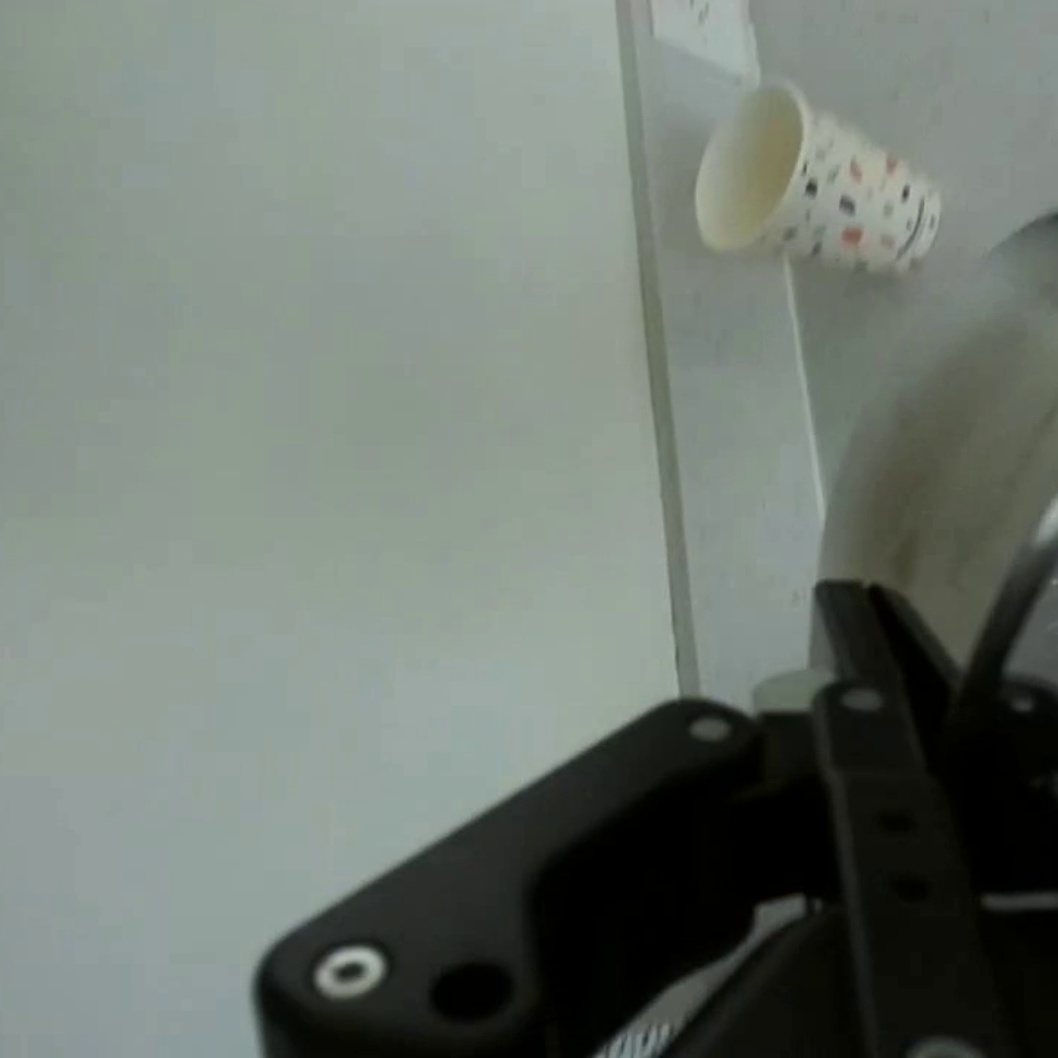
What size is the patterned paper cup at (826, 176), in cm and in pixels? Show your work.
Actual size ≈ 13.1 cm
Edge pixels: (702, 160), (938, 191)
Size in pixels = √((938 − 702)² + (191 − 160)²) = 238 px
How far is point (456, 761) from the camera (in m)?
0.496
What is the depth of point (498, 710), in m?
0.514
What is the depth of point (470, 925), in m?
0.089
